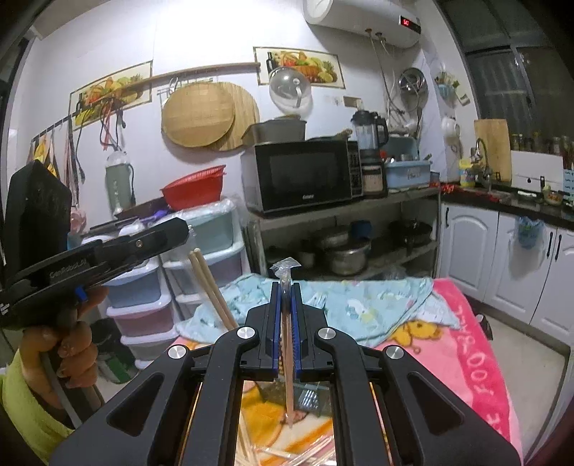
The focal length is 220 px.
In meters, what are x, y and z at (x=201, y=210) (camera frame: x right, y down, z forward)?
(-0.295, -0.086, 0.739)

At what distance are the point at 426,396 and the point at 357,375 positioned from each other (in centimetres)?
2.6

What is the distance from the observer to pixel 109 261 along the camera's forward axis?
9.6 cm

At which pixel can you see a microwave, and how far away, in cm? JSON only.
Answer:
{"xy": [301, 176], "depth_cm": 82.3}

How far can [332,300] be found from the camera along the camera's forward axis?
56.4 cm

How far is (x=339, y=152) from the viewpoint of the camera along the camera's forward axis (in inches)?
33.14

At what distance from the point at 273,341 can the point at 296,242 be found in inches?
46.53

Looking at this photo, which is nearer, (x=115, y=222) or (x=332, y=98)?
(x=115, y=222)

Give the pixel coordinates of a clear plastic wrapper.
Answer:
(287, 358)

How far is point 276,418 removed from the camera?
0.285 meters

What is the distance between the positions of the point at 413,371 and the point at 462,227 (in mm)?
1435

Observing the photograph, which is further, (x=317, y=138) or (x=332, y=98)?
(x=332, y=98)

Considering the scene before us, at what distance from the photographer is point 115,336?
0.854 meters

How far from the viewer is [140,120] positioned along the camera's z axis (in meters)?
0.852

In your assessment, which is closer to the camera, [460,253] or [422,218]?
[460,253]

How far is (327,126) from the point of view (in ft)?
3.931

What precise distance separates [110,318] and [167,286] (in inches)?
25.58

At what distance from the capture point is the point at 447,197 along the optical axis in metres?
1.093

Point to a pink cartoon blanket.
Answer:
(466, 358)

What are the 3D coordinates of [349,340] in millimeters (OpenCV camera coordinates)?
(24, 40, 74)
